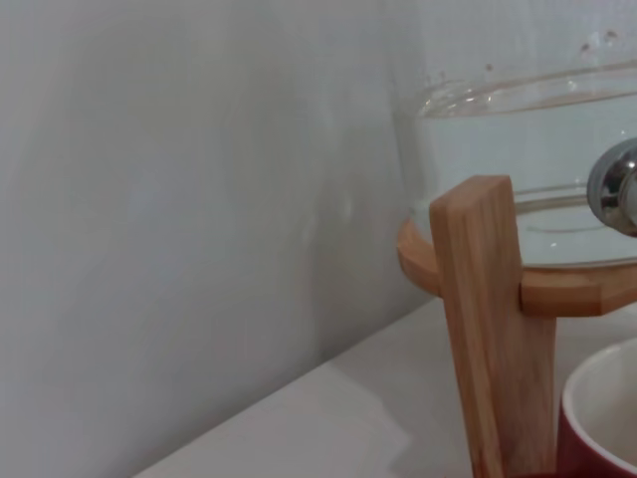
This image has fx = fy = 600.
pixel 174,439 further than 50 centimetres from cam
no
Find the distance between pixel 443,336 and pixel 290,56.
about 20.6 centimetres
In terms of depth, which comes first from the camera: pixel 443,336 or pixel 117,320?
pixel 117,320
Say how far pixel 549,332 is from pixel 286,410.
about 17.4 centimetres
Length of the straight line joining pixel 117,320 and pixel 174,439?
about 8.6 centimetres
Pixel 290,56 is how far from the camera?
about 35.8 centimetres
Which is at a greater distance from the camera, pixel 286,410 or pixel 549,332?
pixel 286,410
